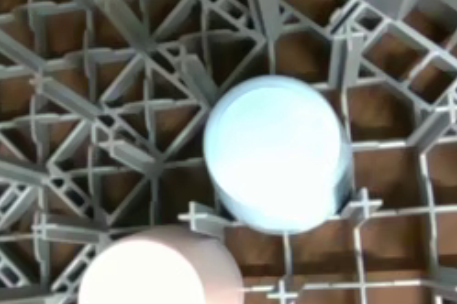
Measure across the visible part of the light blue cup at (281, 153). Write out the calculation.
True size ≈ 5.8 cm
Opposite edges: (215, 186), (340, 124)
Size in pixels = √((340 − 215)² + (186 − 124)²) = 140 px
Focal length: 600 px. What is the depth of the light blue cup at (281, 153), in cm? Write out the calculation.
Distance from the camera = focal length × true size ÷ size in pixels = 600 × 5.8 ÷ 140 = 24.9 cm
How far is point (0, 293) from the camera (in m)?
0.357
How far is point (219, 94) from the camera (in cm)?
34.9
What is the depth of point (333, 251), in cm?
33.9
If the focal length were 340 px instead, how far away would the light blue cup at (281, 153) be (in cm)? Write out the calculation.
Distance from the camera = focal length × true size ÷ size in pixels = 340 × 5.8 ÷ 140 = 14.1 cm
